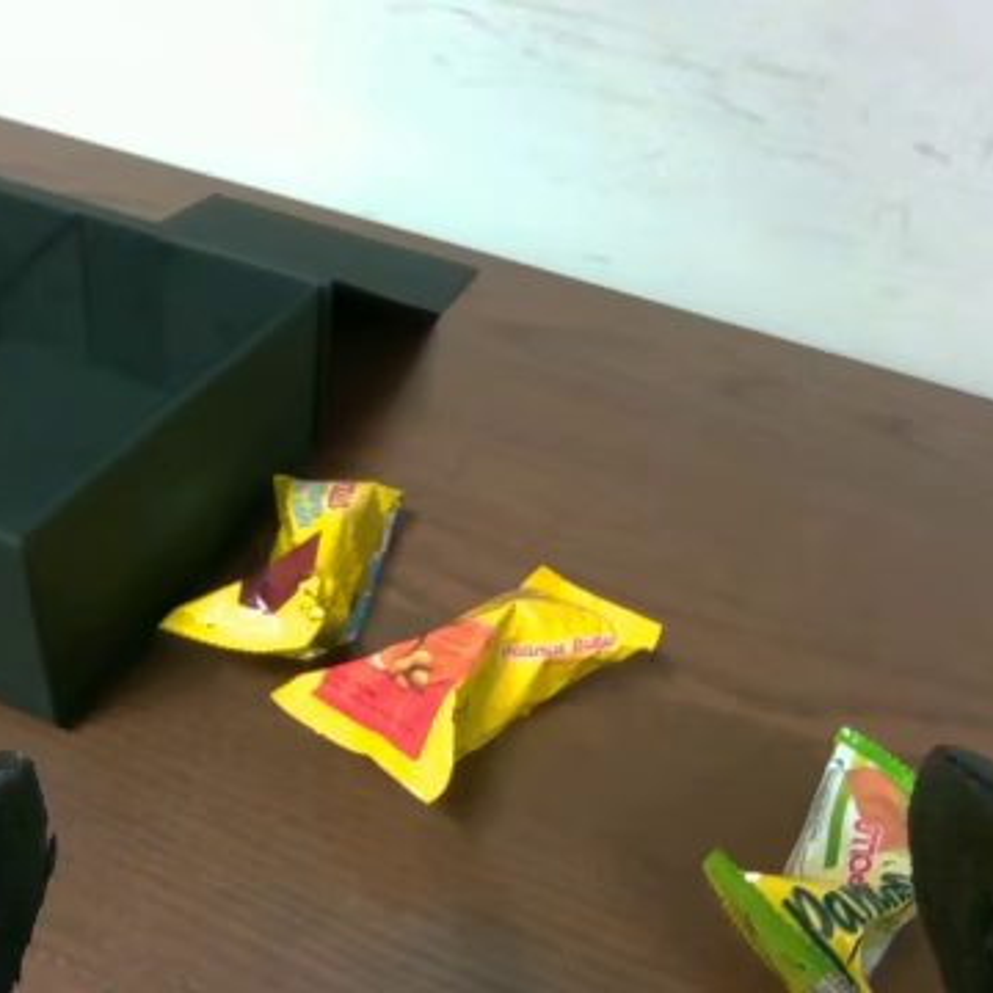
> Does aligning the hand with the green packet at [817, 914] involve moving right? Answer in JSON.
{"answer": true}
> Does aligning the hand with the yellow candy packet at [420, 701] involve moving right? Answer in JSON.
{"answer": false}
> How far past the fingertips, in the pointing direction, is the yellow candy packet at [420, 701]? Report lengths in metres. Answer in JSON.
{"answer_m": 0.142}
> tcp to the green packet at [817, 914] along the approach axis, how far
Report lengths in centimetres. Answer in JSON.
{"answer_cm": 8.4}
